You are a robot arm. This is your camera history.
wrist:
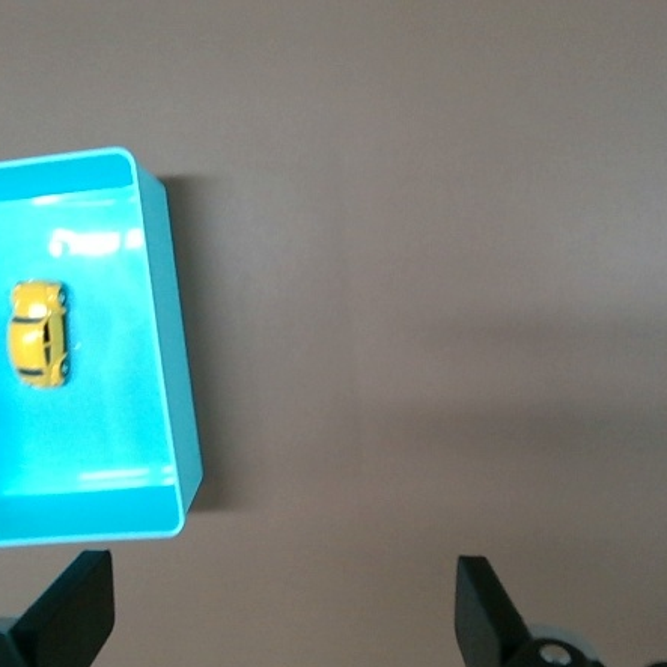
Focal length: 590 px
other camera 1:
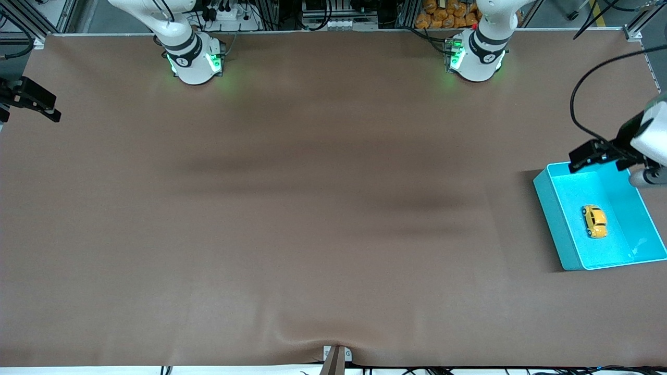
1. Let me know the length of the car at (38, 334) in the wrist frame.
10.3 centimetres
